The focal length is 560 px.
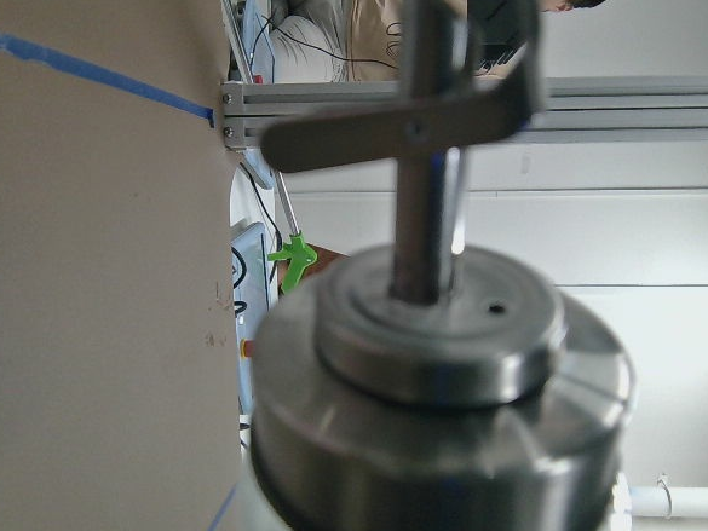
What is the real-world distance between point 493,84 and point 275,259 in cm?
102.4

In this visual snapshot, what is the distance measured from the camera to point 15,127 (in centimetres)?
26.6

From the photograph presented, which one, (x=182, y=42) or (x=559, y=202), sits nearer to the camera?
(x=182, y=42)

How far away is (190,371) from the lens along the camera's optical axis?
1.612ft

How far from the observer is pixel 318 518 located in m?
0.121

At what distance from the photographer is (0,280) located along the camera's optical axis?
0.839 feet

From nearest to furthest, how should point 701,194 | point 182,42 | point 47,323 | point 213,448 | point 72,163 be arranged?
point 47,323, point 72,163, point 182,42, point 213,448, point 701,194

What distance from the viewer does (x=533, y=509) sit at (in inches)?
4.42

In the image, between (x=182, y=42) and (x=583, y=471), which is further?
(x=182, y=42)

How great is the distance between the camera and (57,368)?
298 mm

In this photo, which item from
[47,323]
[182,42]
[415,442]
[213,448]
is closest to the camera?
[415,442]

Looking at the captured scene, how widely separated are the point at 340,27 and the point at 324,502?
1.583 metres

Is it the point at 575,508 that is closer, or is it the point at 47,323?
the point at 575,508

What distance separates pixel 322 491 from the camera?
0.118m

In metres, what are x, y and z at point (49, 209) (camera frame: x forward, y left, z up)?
(0.291, 0.159, 0.029)

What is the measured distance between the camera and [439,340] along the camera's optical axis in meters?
0.122

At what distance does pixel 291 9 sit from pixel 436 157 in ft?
5.187

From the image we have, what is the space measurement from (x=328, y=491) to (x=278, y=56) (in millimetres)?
1324

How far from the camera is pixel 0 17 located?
25.5 centimetres

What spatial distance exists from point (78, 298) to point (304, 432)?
249 mm

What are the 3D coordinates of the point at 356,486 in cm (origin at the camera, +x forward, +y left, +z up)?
(11.3, 0.0, -4.5)

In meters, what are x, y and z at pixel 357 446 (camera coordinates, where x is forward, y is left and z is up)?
(0.113, -0.001, -0.037)

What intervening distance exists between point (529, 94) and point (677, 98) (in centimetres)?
50.3
